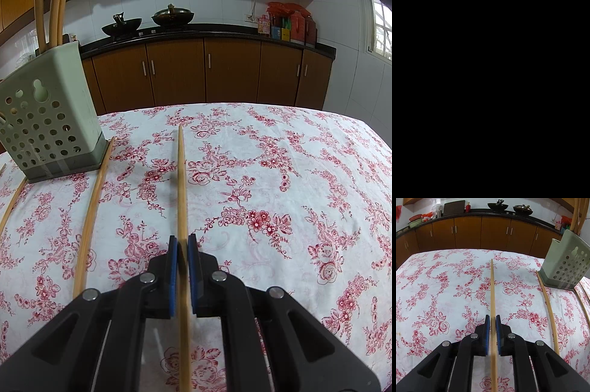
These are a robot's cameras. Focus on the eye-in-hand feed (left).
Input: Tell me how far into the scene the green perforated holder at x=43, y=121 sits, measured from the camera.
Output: 12.9 cm
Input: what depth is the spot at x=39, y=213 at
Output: 14.9 cm
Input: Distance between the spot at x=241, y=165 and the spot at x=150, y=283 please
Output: 15.3 cm
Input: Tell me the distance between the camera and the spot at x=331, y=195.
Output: 16.3 cm
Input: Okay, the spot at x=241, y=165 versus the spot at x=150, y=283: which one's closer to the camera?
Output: The spot at x=150, y=283
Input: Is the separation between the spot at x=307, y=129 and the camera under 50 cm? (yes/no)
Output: Yes
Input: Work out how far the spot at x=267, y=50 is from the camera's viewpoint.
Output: 97.1 cm
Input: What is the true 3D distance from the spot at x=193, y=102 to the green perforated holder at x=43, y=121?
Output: 131.7 cm
